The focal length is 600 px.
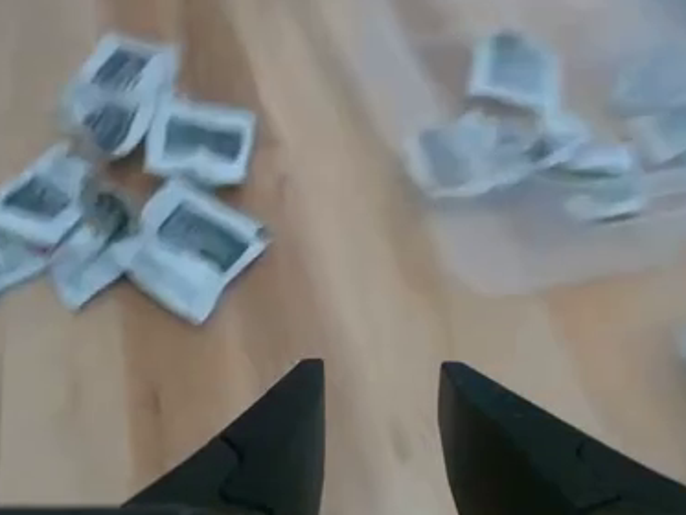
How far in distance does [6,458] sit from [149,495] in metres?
0.168

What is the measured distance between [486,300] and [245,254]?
10.4 cm

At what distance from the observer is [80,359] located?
21.8 centimetres

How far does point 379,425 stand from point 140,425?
0.281ft

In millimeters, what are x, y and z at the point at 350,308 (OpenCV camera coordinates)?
(3, 21, 246)

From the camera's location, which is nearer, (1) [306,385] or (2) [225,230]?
(1) [306,385]

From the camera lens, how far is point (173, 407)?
0.211 m

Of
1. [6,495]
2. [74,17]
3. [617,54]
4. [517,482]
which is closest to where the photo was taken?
[517,482]

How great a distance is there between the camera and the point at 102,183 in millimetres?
266

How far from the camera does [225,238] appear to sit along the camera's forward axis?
10.07 inches

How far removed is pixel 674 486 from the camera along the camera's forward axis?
0.063 meters

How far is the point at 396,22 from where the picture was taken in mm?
370

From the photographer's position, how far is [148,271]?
24.1 cm

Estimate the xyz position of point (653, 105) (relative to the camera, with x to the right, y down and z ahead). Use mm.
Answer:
(171, -83, 336)

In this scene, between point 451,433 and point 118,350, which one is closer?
point 451,433

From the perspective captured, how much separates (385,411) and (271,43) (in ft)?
0.736

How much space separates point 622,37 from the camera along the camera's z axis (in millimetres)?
387

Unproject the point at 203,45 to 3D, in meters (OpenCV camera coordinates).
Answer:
(-0.078, -0.118, 0.335)

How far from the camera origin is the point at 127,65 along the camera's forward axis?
1.033 feet

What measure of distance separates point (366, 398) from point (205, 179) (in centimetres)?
12.5

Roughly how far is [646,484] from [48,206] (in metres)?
0.249

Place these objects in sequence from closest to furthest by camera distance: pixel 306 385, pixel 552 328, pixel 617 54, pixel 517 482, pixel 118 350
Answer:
pixel 517 482
pixel 306 385
pixel 118 350
pixel 552 328
pixel 617 54

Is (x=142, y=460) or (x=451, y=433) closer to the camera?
(x=451, y=433)
